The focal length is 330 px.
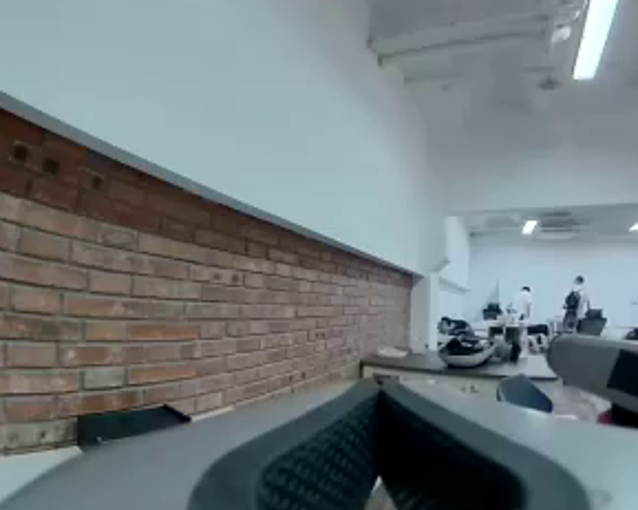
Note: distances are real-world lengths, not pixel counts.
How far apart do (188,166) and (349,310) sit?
4.747ft

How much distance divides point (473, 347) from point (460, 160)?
2.246 m

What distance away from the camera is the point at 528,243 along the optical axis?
18.523 ft

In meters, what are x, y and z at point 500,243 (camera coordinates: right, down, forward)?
(3.477, -0.161, 5.863)

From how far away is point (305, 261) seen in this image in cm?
161.1

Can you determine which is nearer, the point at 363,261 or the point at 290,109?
the point at 290,109

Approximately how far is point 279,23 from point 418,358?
7.258 ft

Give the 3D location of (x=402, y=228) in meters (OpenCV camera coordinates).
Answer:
(0.663, -0.207, 2.591)

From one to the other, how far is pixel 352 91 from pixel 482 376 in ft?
6.021

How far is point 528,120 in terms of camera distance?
10.066ft

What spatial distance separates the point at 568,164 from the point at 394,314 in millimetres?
2491

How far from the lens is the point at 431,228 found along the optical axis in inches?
134.59

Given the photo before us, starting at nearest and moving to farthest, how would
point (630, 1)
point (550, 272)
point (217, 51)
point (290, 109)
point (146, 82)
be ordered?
point (146, 82), point (217, 51), point (290, 109), point (630, 1), point (550, 272)

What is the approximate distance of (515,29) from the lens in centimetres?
157.5

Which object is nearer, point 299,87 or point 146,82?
point 146,82

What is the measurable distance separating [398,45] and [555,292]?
5635 mm

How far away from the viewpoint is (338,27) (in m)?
1.567

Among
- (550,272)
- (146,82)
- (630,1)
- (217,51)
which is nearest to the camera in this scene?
(146,82)

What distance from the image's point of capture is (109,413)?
2.539ft

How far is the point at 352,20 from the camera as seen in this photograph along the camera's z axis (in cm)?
171.2

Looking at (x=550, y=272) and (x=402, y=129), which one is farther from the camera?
(x=550, y=272)

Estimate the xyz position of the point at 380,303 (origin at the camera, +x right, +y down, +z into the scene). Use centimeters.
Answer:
(46.9, 38.2, 255.5)

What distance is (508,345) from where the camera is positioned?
227.0 cm
